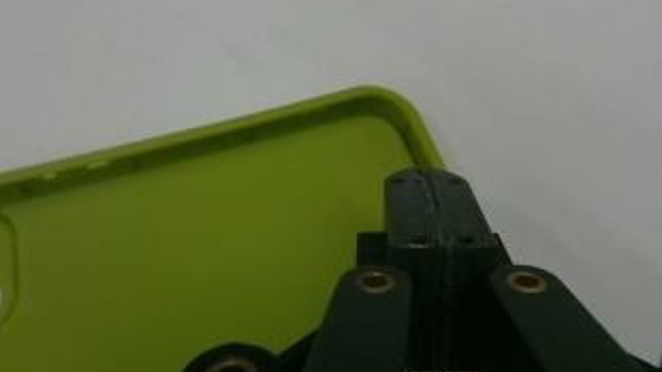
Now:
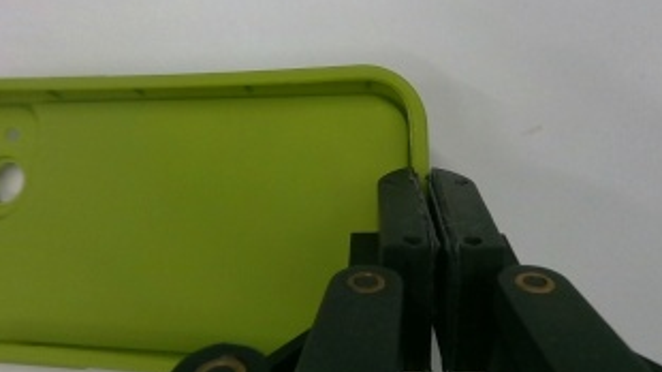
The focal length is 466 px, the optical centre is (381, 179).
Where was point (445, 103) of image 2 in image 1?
hidden
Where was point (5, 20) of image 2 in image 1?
out of view
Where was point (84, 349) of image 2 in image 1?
out of view
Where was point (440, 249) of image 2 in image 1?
on the gripper
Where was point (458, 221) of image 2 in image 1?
on the gripper
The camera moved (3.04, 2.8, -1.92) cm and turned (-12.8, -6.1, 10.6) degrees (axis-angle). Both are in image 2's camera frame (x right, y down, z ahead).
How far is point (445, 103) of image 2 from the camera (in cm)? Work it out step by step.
Match in image 1: hidden, so can't triangulate
Estimated depth ~ 14.8 cm
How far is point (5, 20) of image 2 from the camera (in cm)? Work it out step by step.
Match in image 1: out of view, so can't triangulate
Estimated depth ~ 16.5 cm
